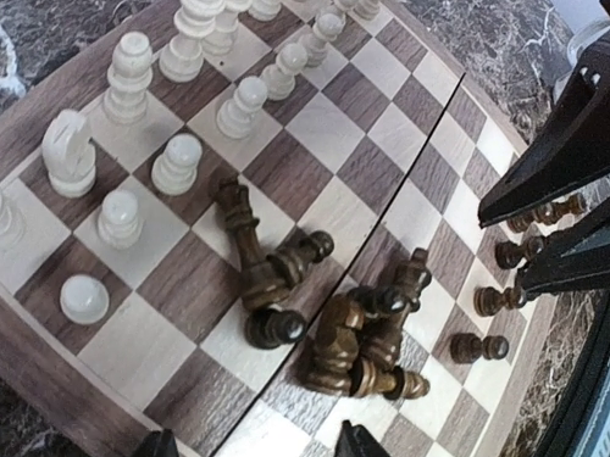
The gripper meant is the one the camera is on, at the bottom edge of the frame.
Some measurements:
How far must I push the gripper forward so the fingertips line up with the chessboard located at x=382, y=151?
12.7 centimetres forward.
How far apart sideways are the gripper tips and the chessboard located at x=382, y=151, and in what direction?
6.1 centimetres to the right, approximately.
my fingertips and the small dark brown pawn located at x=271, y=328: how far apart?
About 4.3 centimetres.
